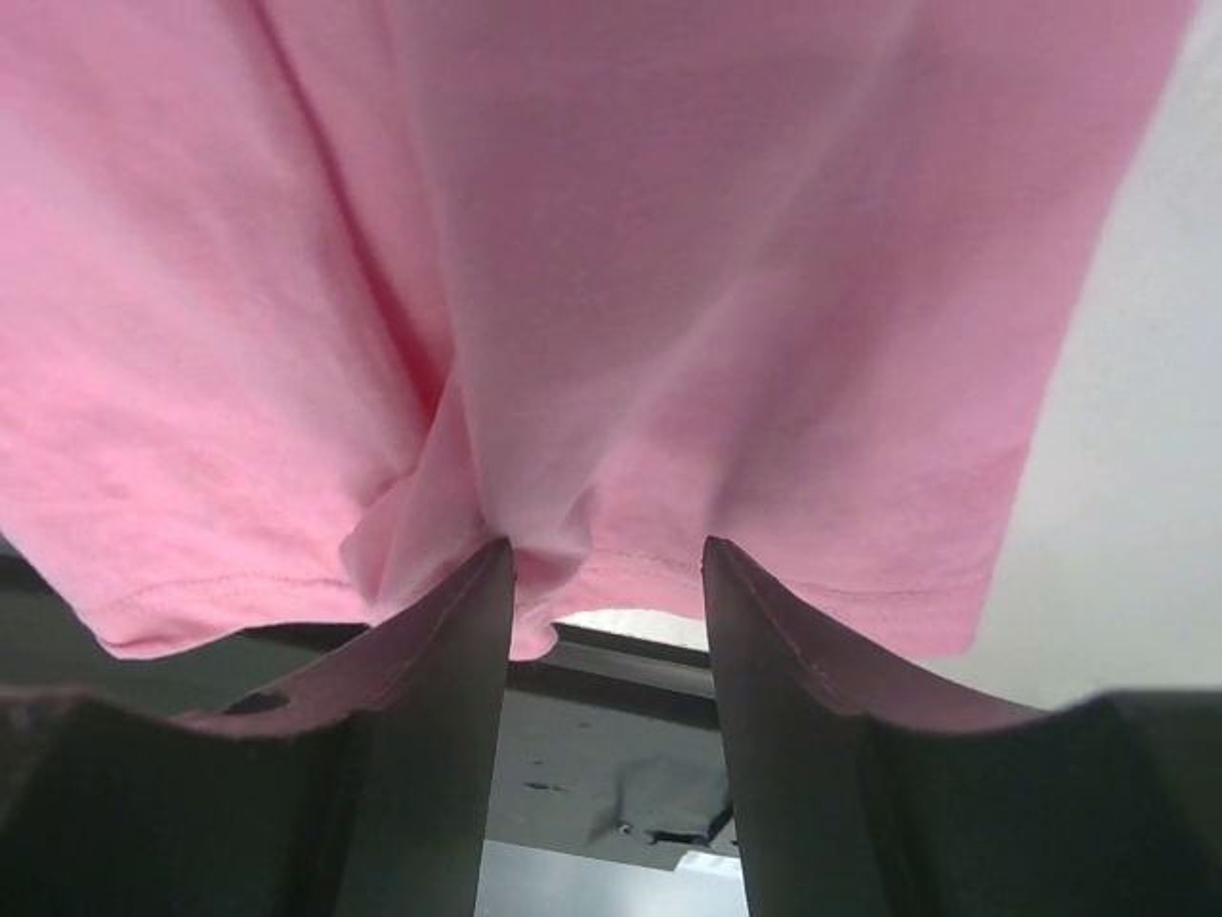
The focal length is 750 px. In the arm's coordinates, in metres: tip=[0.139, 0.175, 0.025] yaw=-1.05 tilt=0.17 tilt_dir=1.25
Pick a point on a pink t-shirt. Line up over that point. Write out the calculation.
Pink t-shirt: pixel (379, 287)
Where the gripper would land: (612, 519)
Gap right in the image ≈ -0.040 m
Gap up in the image ≈ 0.052 m
Image right, in the arm's axes = (cos(yaw), sin(yaw)) = (cos(-1.05), sin(-1.05)) = (0.498, -0.867)
Image up, in the arm's axes = (-sin(yaw), cos(yaw)) = (0.867, 0.498)
Move = gap right × image right + gap up × image up = -0.040 × (0.498, -0.867) + 0.052 × (0.867, 0.498) = (0.025, 0.061) m
Target = tip + move = (0.139, 0.175) + (0.025, 0.061) = (0.164, 0.236) m
Distance to move = √(0.025² + 0.061²) = 0.066 m
Lined up before moving (within 0.02 m)? 0.066 ≥ 0.02, so no
